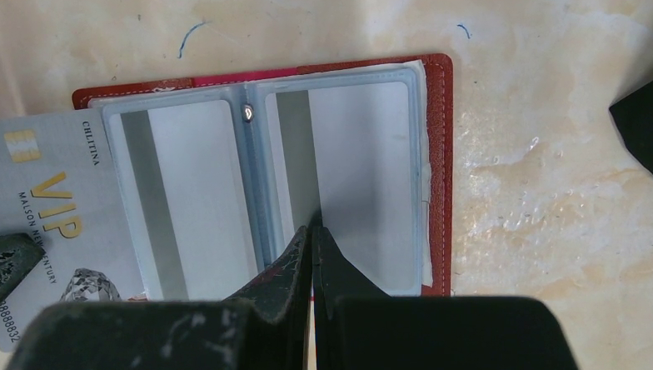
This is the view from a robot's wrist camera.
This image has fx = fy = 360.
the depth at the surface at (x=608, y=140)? approx. 0.134 m
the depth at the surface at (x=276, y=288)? approx. 0.084 m
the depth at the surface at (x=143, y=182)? approx. 0.152 m
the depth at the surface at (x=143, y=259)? approx. 0.162 m
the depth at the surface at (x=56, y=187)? approx. 0.139 m
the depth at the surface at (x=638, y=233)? approx. 0.142 m
